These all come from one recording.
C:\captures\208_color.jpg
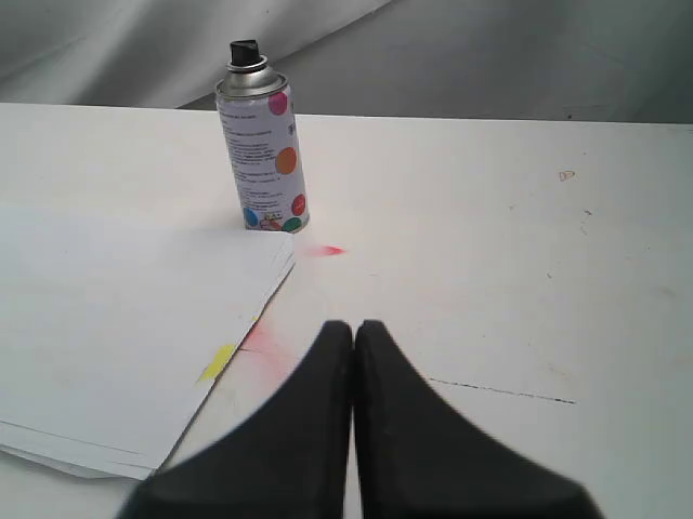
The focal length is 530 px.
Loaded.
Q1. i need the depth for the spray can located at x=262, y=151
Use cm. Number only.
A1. 42.9

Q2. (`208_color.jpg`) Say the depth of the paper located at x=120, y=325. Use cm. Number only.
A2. 39.2

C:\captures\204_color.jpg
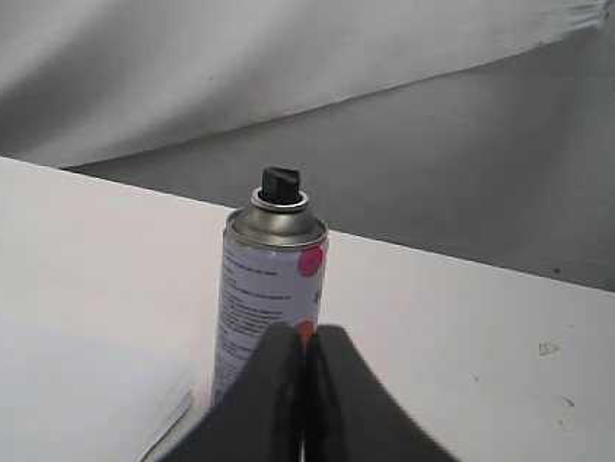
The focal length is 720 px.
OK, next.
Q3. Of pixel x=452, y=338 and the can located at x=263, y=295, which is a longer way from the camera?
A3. pixel x=452, y=338

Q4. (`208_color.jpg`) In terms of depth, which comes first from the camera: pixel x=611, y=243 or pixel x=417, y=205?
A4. pixel x=611, y=243

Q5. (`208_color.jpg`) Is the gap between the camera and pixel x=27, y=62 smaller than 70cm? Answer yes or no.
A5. No

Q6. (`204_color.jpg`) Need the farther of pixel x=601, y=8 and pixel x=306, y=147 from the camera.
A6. pixel x=306, y=147

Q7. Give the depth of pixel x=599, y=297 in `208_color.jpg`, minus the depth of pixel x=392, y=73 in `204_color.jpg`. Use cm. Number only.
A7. -55.7

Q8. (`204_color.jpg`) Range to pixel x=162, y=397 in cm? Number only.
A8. 45.3

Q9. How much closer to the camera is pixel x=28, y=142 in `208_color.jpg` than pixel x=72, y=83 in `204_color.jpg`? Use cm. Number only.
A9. 33.9

